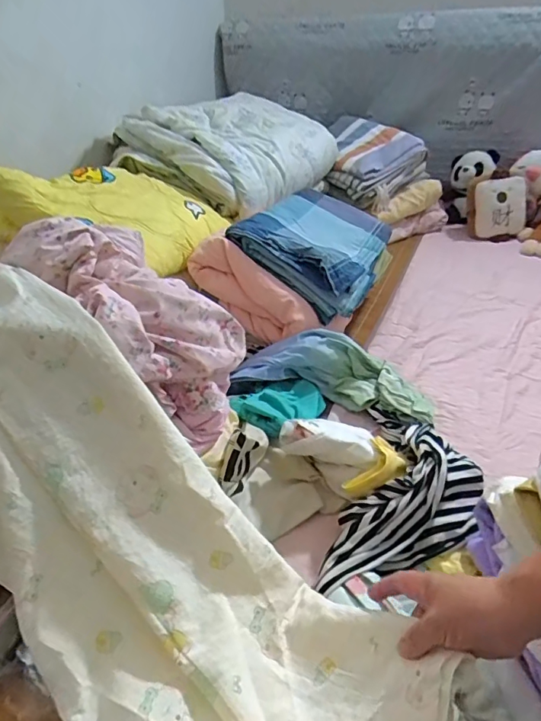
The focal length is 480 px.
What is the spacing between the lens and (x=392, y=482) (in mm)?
661

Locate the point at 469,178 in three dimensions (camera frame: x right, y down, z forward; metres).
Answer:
(0.629, -0.574, 1.523)

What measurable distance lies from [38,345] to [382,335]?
78.5 centimetres

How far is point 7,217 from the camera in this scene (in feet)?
2.78

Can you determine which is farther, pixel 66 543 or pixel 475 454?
pixel 475 454

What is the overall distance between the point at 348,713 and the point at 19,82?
1.43 m

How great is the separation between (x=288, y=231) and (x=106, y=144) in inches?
25.97

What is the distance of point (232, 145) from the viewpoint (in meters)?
1.20

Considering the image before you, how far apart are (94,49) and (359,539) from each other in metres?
1.82

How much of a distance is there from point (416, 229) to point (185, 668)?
1404mm

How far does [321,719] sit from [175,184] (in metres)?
1.05

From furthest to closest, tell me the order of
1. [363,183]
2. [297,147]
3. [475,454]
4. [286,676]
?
[363,183]
[297,147]
[475,454]
[286,676]

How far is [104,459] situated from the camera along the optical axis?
532 mm

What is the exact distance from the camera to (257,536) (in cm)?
56.8

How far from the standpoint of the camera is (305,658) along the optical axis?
1.621 ft

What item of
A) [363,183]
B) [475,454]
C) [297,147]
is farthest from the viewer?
[363,183]

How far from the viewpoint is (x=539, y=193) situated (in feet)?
4.80

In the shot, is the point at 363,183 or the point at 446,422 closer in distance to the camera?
the point at 446,422

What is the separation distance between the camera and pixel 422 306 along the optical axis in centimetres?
117.4

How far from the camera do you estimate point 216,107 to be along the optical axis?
4.351 ft

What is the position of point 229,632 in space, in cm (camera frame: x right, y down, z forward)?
(-4.2, 28.3, 50.2)

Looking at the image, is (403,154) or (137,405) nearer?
(137,405)

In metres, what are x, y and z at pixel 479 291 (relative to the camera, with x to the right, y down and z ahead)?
(0.538, -0.178, 1.241)
